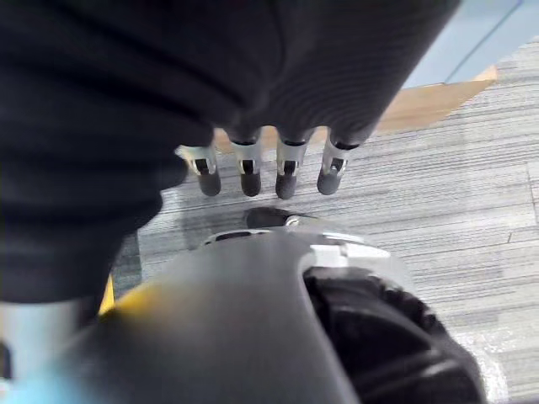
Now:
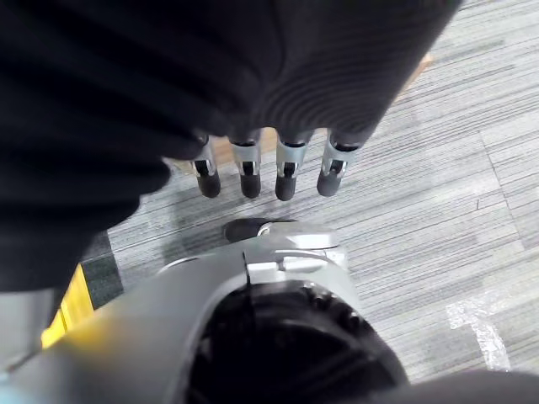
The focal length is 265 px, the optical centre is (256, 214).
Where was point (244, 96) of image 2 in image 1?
on the gripper
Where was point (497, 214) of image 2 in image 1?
[527, 251]
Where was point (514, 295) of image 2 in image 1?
[527, 337]
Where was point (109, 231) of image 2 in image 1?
hidden
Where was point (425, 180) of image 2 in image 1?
[461, 202]
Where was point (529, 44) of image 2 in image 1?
out of view
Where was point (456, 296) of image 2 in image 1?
[469, 326]
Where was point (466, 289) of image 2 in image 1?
[480, 322]
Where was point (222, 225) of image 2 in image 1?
[244, 210]
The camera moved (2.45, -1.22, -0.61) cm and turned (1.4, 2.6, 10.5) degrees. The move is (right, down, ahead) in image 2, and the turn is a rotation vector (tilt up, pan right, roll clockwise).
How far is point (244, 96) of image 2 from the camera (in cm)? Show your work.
Same point in image 1: it moves with the camera, so can't triangulate
Depth by eye ≈ 8.0 cm
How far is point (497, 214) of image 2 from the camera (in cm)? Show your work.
Same point in image 1: (527, 251)
Lens distortion: small
Corrected for the turn = (527, 251) rotated by (-1.4, -2.6, -10.5) degrees = (506, 209)
Disparity in x = 506 - 497 = 9 px, too small to triangulate
Depth by eye ≈ 64.0 cm
